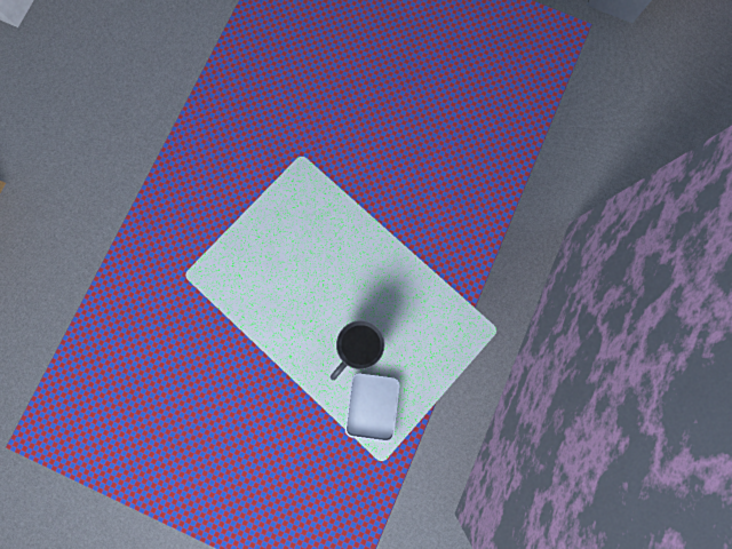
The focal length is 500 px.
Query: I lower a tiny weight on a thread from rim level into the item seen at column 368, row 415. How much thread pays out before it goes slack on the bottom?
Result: 15mm.
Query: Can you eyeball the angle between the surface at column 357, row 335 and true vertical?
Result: 90°.
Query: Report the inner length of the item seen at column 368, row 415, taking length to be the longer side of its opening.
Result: 95mm.
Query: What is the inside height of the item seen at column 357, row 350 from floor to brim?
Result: 87mm.
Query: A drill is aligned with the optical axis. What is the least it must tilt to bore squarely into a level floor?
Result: 8°.
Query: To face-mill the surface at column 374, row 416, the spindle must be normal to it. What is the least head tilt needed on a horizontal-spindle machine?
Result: 90°.
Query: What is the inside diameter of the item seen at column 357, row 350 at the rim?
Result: 69mm.
